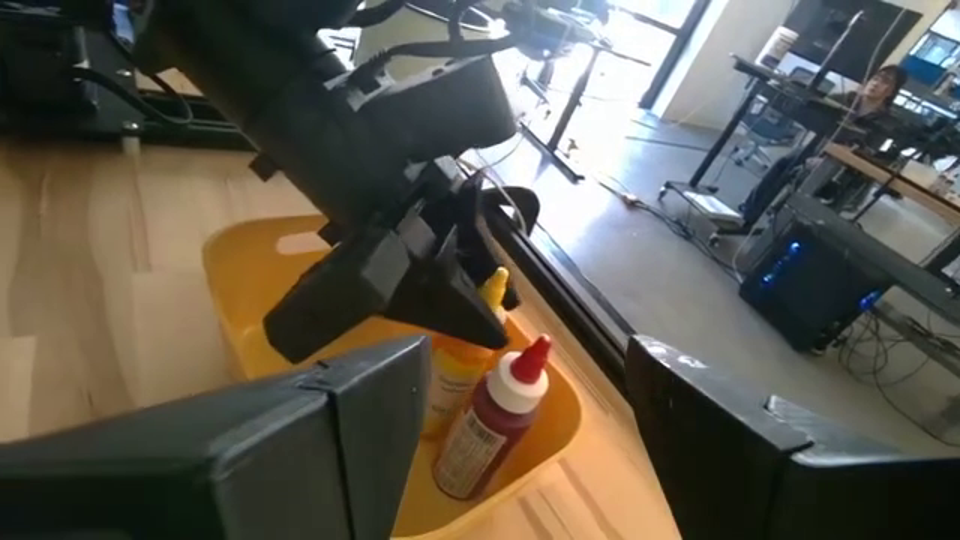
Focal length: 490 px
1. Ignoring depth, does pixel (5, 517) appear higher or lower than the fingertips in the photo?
Lower.
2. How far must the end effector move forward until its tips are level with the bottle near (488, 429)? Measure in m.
Roughly 0.100 m.
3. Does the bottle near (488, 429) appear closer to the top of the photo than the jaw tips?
No.
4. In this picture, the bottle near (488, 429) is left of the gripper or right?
Left.
